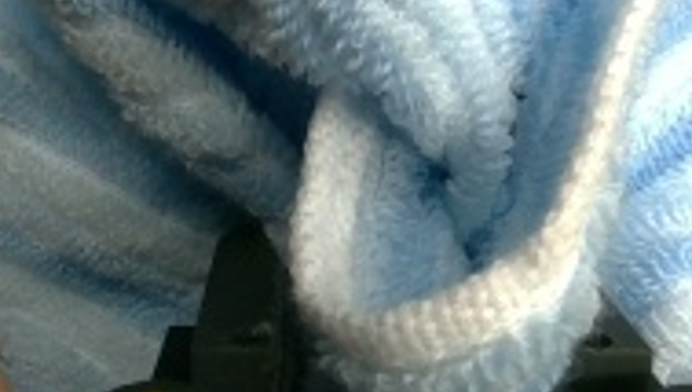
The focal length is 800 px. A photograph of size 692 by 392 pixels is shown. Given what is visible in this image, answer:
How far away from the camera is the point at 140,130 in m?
0.101

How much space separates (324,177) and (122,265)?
0.039 m

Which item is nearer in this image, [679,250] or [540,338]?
[540,338]

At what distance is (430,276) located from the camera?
8.3cm

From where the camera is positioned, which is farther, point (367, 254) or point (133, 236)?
point (133, 236)

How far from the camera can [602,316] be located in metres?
0.083

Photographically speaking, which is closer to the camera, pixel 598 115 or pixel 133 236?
pixel 598 115

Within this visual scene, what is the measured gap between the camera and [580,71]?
85mm

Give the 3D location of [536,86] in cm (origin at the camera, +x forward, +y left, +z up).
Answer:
(8.7, -2.0, 1.2)

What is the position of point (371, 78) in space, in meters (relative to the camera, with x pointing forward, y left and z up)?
(0.080, -0.003, 0.012)

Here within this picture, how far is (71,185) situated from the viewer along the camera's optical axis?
0.333 ft

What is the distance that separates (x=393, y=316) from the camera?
0.072 metres

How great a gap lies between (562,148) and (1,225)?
0.236 feet

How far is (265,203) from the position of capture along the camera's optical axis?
0.096m

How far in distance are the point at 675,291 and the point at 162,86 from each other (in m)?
0.063

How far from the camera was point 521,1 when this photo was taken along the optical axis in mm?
86

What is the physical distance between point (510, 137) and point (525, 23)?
12 millimetres

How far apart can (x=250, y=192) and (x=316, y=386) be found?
25 millimetres

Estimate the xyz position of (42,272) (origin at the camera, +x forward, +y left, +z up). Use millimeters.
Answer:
(109, 43, -11)

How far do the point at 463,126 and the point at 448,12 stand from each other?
0.038 feet

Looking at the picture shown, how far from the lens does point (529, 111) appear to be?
0.087 metres
